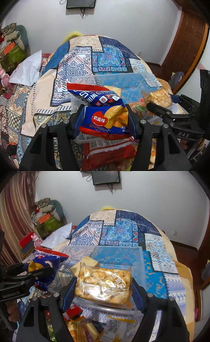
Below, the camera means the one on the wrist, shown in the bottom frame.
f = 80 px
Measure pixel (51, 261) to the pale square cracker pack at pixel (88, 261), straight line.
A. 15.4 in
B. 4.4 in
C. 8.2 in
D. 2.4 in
B. 4.4 in
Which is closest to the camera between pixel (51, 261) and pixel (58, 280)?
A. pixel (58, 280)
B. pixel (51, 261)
B. pixel (51, 261)
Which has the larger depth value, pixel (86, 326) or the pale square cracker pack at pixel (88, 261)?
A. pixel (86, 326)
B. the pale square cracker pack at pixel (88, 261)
B. the pale square cracker pack at pixel (88, 261)
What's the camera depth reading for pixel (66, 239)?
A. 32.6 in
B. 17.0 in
B. 17.0 in
